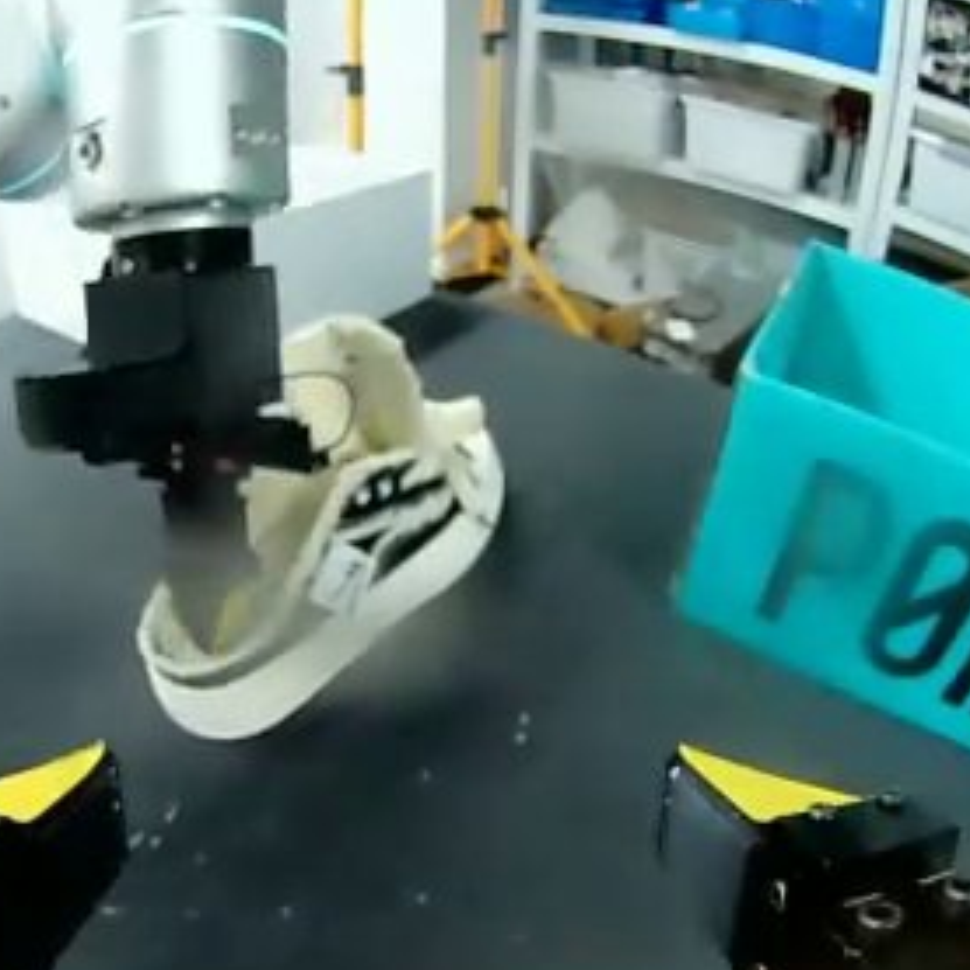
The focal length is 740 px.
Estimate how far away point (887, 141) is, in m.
1.551
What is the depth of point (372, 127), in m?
2.146
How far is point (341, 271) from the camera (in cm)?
63.6
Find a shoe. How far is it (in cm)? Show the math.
Pixel: (362, 541)
Endpoints: (229, 737), (419, 382)
Span in pixels = √((419 − 229)² + (737 − 382)²) = 403 px
Physical span ≈ 20.1 cm
Distance = focal length × physical span / span in pixels = 740 × 20.1 / 403 = 36.9 cm
